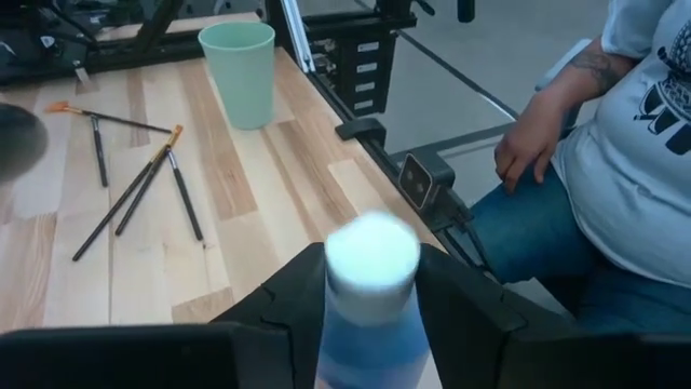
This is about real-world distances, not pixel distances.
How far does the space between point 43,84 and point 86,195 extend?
0.275 metres

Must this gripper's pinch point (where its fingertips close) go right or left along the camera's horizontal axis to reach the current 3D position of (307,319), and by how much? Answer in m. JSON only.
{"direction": "left", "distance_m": 0.019}

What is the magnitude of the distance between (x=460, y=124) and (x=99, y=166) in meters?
1.816

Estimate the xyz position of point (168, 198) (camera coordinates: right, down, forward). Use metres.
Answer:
(-0.180, 0.000, 0.350)

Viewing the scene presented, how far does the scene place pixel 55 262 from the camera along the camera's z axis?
29.3cm

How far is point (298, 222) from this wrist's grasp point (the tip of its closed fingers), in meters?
0.234

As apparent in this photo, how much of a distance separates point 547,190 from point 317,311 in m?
0.675

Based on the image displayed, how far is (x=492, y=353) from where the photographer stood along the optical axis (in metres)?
0.061

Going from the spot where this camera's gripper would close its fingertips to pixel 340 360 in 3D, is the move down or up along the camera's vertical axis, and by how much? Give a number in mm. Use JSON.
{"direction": "down", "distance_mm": 33}

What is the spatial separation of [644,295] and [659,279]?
33mm

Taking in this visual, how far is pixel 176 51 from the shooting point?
551 mm

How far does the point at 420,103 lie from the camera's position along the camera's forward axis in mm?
2061

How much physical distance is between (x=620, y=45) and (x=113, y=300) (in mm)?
826

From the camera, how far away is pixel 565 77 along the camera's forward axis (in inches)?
26.55

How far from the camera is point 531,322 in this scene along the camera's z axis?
6.0cm

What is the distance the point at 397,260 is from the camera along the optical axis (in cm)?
9.8

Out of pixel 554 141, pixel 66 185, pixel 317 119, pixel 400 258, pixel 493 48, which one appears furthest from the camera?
pixel 493 48

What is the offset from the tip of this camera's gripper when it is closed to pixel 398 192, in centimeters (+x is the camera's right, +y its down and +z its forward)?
(4.3, -2.5, 25.9)

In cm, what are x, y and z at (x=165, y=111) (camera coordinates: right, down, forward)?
(-24.0, -11.4, 45.8)

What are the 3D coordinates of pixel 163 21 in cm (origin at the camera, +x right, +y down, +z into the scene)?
(-27.3, -26.2, 51.3)

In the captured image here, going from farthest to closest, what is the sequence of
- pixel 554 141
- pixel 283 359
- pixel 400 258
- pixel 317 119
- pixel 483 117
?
pixel 483 117 → pixel 554 141 → pixel 317 119 → pixel 400 258 → pixel 283 359

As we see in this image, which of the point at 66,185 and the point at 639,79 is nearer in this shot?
the point at 66,185

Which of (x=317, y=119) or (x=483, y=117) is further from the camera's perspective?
(x=483, y=117)

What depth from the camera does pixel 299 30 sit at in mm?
550

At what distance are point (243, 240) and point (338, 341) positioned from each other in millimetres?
227

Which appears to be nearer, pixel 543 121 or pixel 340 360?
pixel 340 360

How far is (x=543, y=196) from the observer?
2.110 ft
